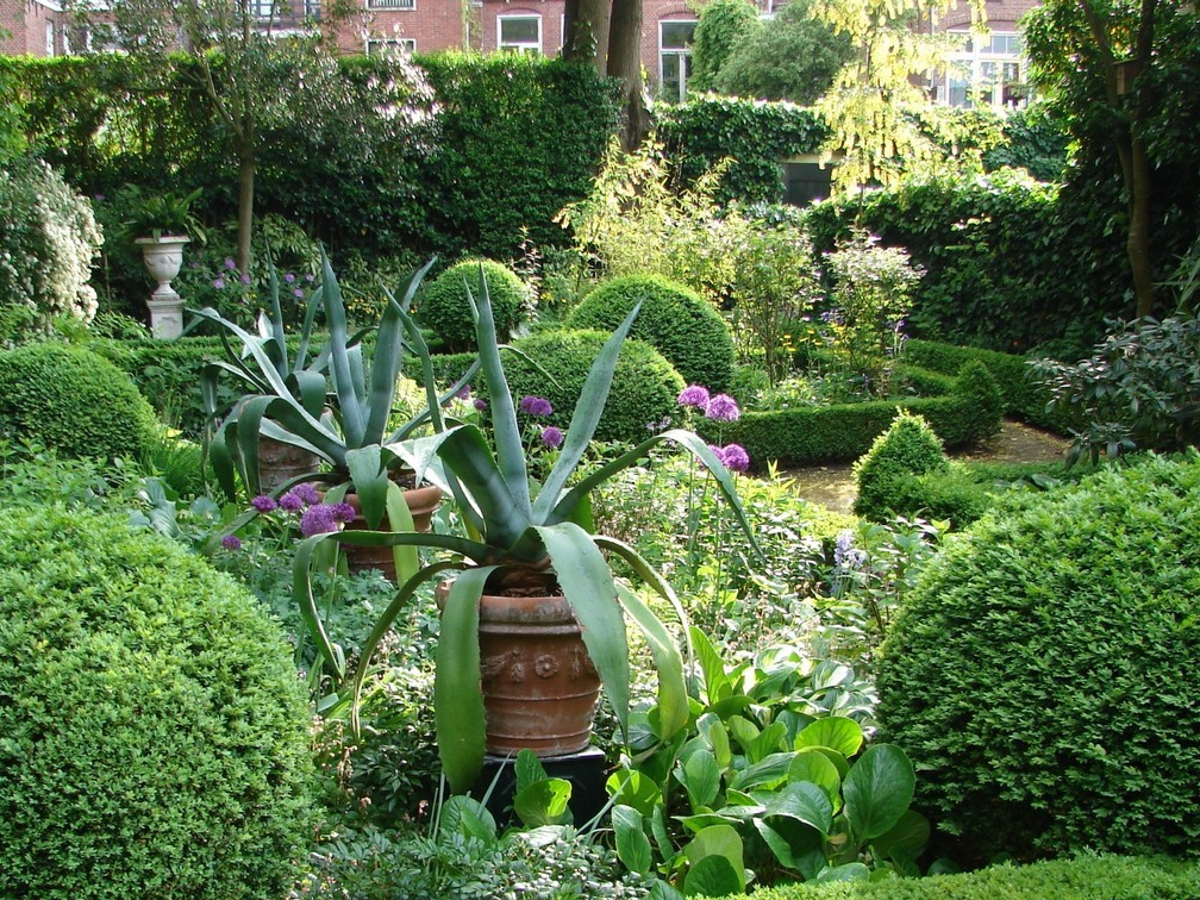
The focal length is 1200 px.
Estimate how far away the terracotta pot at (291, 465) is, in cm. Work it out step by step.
Opposite edges: (257, 462), (319, 462)
Real span ≈ 27.4 cm
Apparent span = 319 - 257 = 62 px
Distance = focal length · real span / apparent span = 1200 · 27.4 / 62 = 530.3 cm
